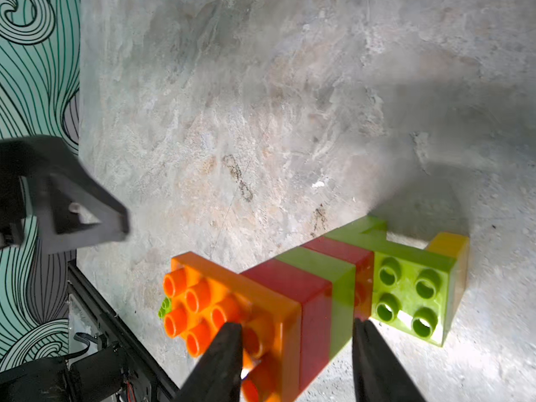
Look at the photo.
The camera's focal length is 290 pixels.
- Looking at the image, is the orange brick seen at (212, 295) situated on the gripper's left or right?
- left
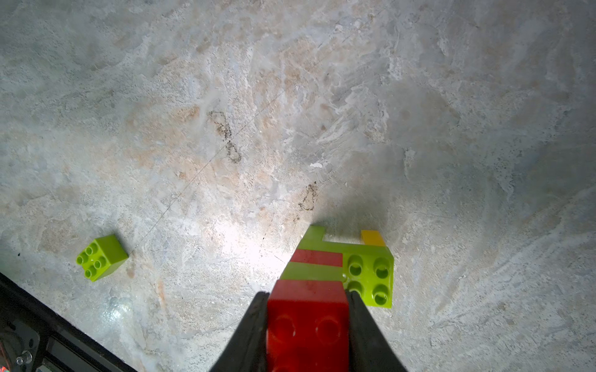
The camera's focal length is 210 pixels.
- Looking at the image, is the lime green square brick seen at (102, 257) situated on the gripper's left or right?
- left
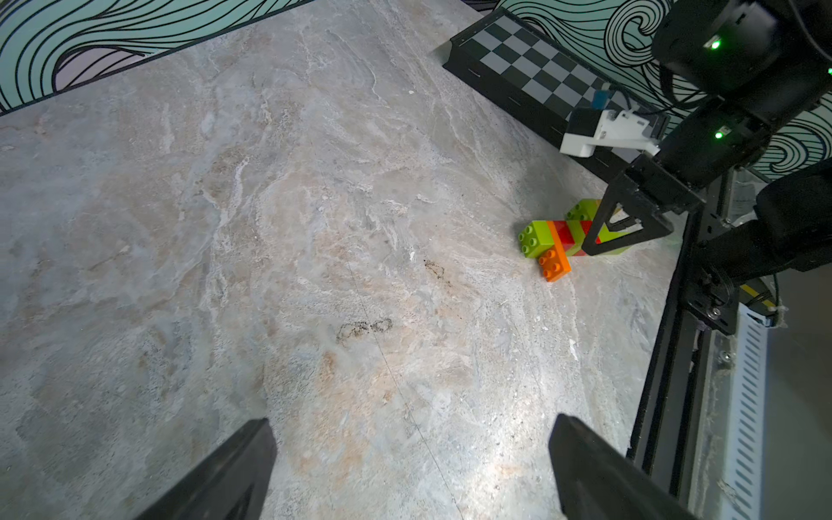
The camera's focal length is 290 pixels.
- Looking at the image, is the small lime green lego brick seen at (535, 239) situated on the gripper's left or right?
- right
